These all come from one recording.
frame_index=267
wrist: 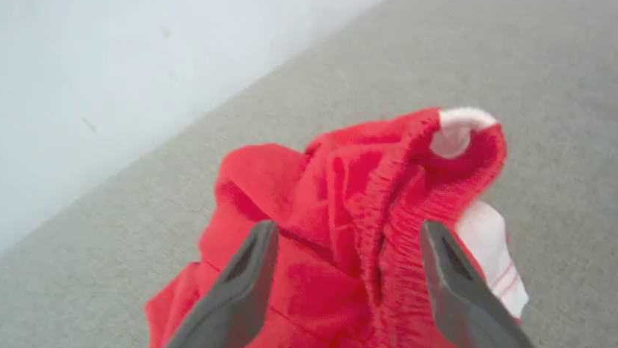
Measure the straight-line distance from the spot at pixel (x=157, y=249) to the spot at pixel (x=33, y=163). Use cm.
22.9cm
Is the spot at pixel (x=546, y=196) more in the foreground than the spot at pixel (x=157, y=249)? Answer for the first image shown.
yep
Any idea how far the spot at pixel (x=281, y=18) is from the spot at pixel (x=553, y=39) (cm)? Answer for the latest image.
34.1cm
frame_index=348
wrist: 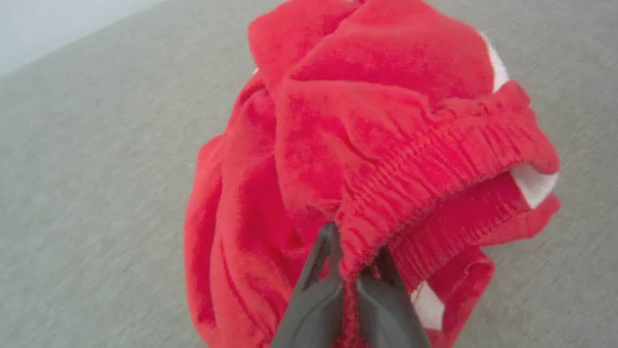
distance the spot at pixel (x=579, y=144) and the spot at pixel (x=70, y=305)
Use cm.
28.6cm
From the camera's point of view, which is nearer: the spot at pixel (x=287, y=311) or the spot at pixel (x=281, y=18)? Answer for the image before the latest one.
the spot at pixel (x=287, y=311)
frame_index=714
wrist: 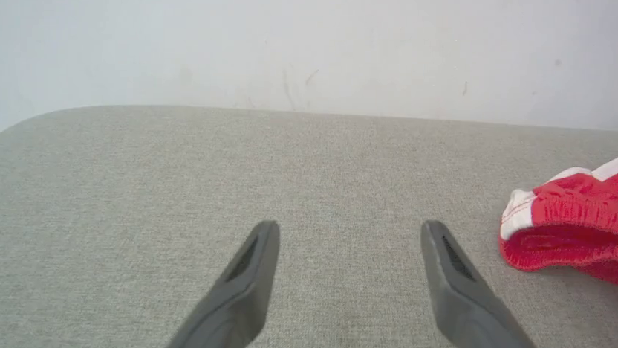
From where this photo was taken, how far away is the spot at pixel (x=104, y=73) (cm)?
57.7cm
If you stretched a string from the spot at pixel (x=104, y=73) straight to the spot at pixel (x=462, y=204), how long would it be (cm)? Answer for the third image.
54.5cm
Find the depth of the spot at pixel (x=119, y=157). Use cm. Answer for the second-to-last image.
23.4cm
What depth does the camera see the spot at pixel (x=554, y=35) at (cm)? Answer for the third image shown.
47.0cm
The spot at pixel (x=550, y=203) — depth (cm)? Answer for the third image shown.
17.7cm
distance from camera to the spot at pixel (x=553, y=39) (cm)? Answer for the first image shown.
37.5cm
